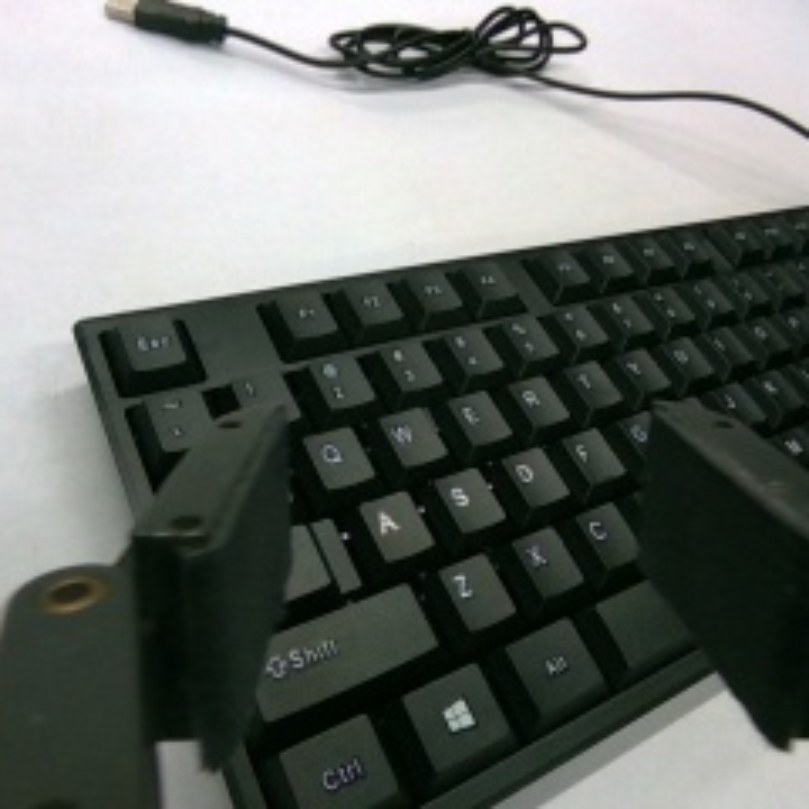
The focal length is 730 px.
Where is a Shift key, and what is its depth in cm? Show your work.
Location: (335, 655)
Edges: (318, 617), (358, 698)
Apparent size = √((358 − 318)² + (698 − 617)²) = 90 px
Actual size ≈ 1.6 cm
Distance = focal length × actual size ÷ apparent size = 730 × 1.6 ÷ 90 = 13.0 cm
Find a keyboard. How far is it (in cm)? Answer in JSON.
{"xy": [480, 642], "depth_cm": 14.7}
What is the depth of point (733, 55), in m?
0.446
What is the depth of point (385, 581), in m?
0.150
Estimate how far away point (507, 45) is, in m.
0.339
